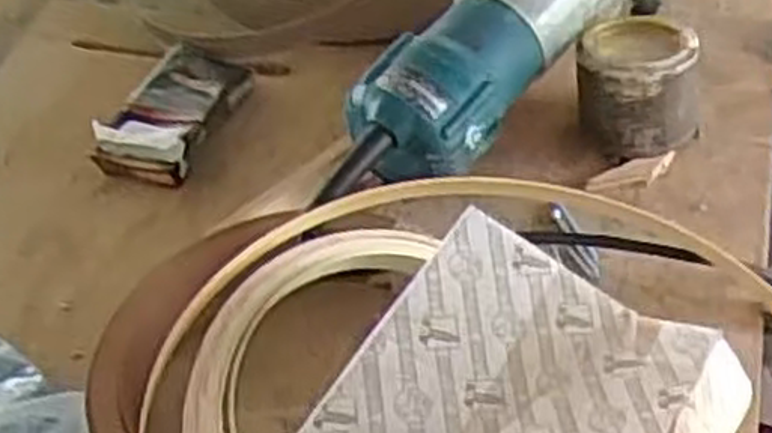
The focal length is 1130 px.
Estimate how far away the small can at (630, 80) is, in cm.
69.8
